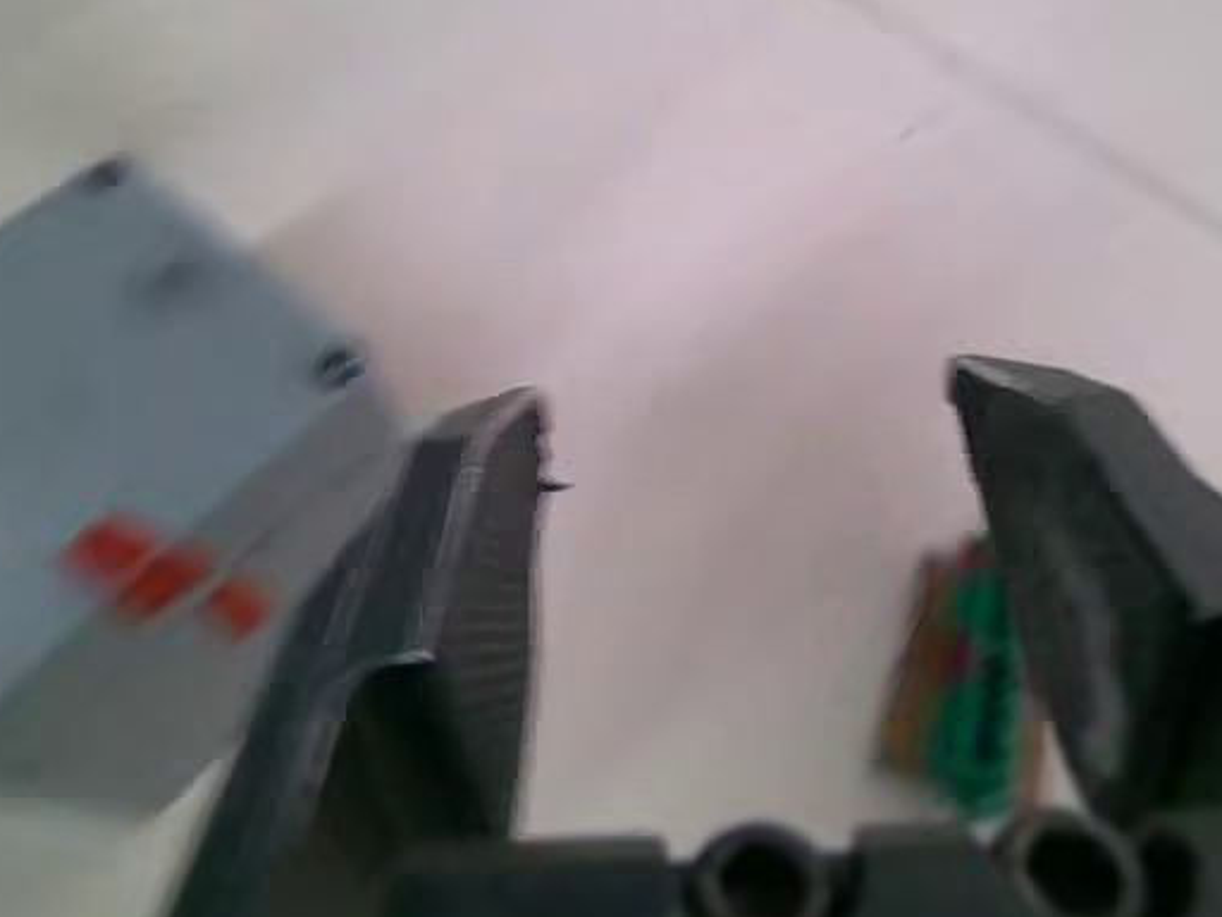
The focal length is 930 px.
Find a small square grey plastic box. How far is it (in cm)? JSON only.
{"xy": [139, 447], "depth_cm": 11.7}
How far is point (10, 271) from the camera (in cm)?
12.7
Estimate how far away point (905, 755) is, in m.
0.140
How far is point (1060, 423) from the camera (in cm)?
7.5
